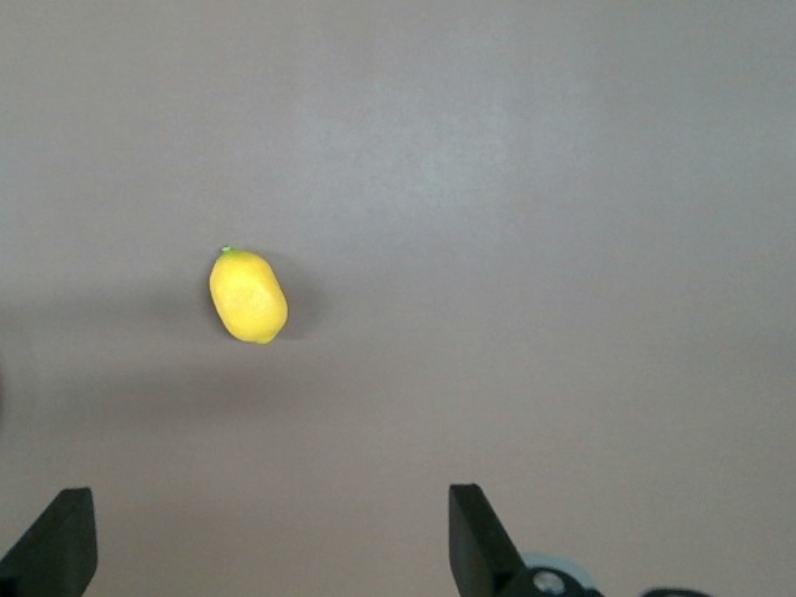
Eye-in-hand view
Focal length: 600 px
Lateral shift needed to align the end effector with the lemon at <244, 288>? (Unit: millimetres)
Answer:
44mm to the left, more or less.
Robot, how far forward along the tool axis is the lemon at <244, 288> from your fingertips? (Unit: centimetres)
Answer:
Looks like 35.1cm.
